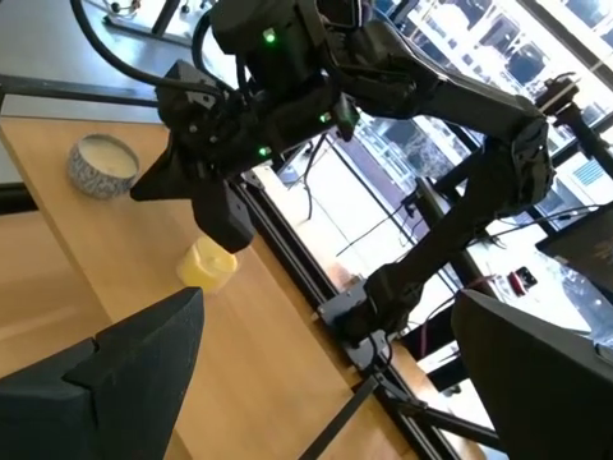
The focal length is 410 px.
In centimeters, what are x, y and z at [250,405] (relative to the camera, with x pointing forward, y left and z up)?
(35.5, 4.9, -15.3)

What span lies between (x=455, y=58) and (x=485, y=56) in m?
0.21

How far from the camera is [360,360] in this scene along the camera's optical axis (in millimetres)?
693

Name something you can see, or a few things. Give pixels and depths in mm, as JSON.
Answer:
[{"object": "yellow candle", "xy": [207, 266], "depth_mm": 376}]

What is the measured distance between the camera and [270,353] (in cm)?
40.7

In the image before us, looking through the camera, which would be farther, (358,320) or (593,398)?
(358,320)

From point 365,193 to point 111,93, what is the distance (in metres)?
2.06

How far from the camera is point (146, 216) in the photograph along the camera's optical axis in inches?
16.19

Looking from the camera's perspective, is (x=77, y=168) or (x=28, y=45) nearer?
(x=77, y=168)

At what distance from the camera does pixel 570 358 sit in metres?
0.07

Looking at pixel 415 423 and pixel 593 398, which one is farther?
pixel 415 423

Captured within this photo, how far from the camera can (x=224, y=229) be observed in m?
0.33

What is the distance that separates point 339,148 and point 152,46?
1.64 meters

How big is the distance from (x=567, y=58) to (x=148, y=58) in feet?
9.03

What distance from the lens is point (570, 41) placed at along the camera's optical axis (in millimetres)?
2782

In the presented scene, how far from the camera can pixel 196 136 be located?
0.33 metres

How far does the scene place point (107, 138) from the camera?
407 mm

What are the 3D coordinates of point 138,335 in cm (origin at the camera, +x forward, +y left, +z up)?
(7.4, 3.1, -1.9)
